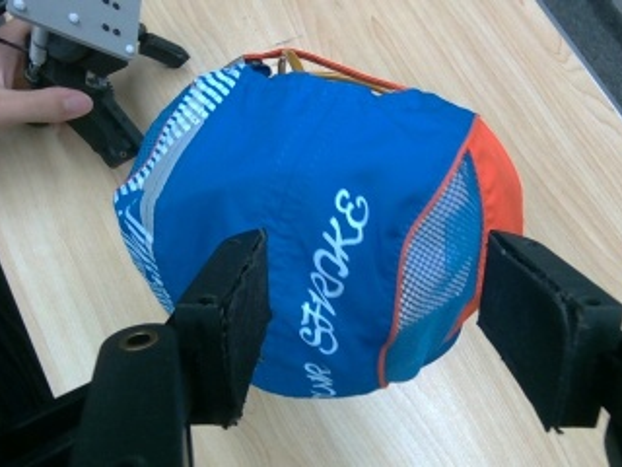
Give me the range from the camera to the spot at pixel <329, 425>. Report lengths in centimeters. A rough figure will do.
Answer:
35 centimeters
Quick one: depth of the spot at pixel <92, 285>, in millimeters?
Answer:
367 millimeters
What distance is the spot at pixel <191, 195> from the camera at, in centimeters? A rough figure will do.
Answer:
15 centimeters
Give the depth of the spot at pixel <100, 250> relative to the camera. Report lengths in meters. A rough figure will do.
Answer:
0.37 meters
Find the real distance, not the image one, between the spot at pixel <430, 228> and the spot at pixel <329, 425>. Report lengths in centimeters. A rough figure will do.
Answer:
26 centimeters
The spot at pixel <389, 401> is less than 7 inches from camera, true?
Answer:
nope
